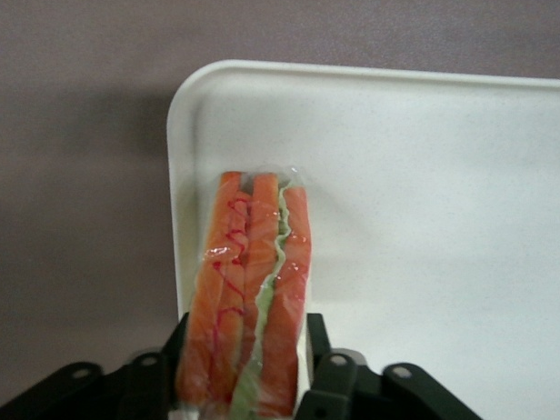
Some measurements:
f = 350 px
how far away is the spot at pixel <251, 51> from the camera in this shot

174 mm.

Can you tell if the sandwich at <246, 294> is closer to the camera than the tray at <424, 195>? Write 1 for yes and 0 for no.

1

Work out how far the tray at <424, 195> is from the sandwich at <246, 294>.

119 mm.

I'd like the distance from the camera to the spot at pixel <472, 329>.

224 mm.

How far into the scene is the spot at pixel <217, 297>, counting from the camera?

130 mm.

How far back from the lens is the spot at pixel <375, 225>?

201 mm.

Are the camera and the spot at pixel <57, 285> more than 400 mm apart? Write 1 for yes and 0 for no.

0

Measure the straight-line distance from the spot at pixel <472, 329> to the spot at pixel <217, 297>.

180 mm.

